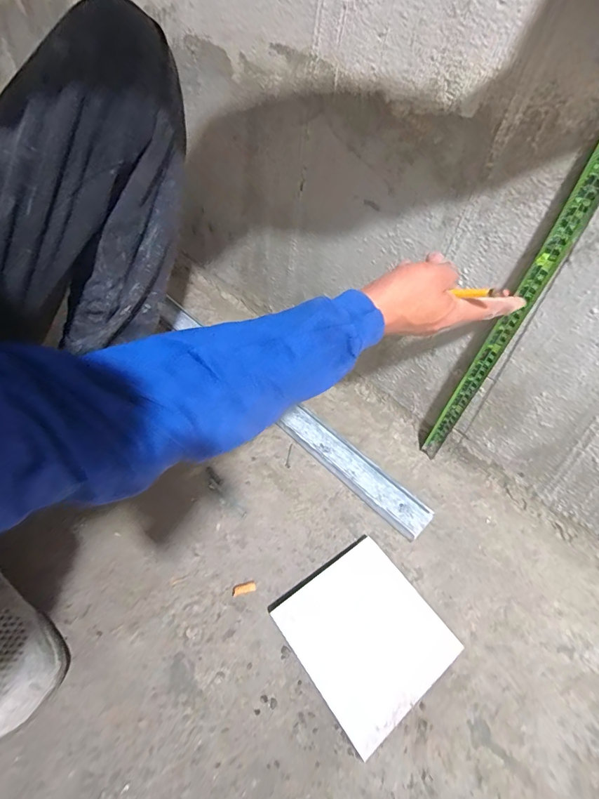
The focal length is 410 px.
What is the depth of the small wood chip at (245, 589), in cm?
46.5
